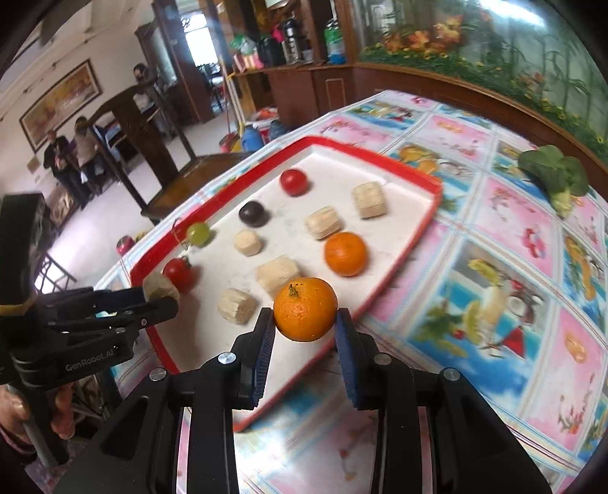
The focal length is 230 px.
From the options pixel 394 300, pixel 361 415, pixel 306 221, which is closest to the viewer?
pixel 361 415

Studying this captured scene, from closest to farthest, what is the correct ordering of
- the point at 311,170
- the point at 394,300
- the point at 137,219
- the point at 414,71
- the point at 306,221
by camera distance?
1. the point at 394,300
2. the point at 306,221
3. the point at 311,170
4. the point at 414,71
5. the point at 137,219

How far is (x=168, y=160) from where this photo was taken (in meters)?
0.837

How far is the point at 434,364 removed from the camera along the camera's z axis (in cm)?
13.5

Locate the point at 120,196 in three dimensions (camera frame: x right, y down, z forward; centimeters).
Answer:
(-225.5, -70.5, 219.2)

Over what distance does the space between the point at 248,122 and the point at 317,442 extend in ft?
6.442

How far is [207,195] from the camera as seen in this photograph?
287 mm

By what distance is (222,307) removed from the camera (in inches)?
6.61

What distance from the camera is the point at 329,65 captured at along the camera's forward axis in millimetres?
1008

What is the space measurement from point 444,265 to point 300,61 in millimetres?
1603

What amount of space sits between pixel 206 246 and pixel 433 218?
9.59 inches

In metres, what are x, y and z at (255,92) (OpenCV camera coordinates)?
(-0.405, -1.401, 1.650)

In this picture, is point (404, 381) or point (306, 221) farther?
point (306, 221)

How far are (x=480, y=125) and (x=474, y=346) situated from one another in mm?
422

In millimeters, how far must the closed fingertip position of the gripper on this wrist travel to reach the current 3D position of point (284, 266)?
54

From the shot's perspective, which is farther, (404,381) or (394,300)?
(394,300)

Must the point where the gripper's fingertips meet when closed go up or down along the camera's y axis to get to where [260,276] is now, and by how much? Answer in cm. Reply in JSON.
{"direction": "up", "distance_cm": 1.9}

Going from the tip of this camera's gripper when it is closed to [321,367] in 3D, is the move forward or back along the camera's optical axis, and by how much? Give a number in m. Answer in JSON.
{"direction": "forward", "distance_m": 0.022}

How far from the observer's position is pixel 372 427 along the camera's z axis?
0.388 feet

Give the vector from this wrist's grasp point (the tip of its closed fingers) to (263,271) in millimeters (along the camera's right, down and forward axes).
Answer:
(-31, -22, 47)

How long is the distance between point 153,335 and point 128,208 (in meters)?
2.518

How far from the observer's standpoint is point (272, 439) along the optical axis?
123mm

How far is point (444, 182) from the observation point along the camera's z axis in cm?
24.3

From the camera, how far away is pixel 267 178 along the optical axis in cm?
28.5

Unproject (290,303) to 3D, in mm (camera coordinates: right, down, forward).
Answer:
(-5, 24, 111)

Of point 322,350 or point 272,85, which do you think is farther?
point 272,85

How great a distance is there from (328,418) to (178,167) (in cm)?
256.2
